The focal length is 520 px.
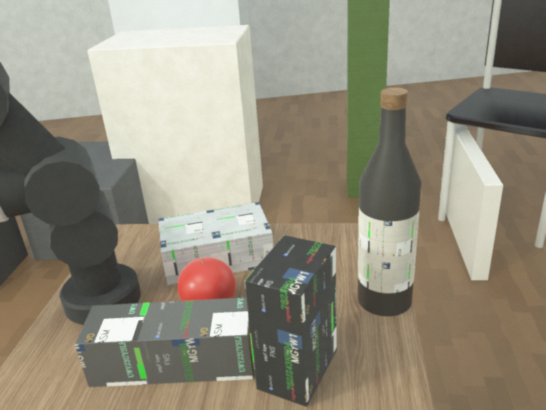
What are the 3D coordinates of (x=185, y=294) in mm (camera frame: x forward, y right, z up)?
(706, -118, -121)

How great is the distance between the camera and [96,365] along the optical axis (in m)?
0.618

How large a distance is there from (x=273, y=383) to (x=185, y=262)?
0.265 m

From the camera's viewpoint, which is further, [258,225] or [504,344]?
[504,344]

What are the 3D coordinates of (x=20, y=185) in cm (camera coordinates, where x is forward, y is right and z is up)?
(62.1, -29.9, 2.3)

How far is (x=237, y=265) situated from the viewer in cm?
81.7

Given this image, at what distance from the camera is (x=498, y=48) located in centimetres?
213.8

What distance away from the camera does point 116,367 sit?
61.9 centimetres

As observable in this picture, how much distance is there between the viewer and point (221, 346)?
1.983ft

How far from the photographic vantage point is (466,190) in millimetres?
1877

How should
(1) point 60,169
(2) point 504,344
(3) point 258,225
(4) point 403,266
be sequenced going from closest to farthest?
(1) point 60,169 → (4) point 403,266 → (3) point 258,225 → (2) point 504,344

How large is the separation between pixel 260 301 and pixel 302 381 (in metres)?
0.107

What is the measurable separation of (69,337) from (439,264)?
149.5cm

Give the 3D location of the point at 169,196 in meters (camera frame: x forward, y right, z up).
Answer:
(2.232, -0.441, 0.036)

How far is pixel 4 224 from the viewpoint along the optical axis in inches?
78.82

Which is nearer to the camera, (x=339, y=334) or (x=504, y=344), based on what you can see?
(x=339, y=334)

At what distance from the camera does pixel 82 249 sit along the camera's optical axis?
68.3 centimetres

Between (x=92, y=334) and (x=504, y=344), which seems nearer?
(x=92, y=334)

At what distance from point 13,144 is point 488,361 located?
1382 millimetres

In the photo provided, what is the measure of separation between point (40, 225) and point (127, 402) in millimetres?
1608

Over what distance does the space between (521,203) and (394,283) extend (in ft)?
6.018

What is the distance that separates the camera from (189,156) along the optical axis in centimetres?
213.2

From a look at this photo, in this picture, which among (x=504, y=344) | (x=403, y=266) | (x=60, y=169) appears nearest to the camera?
(x=60, y=169)
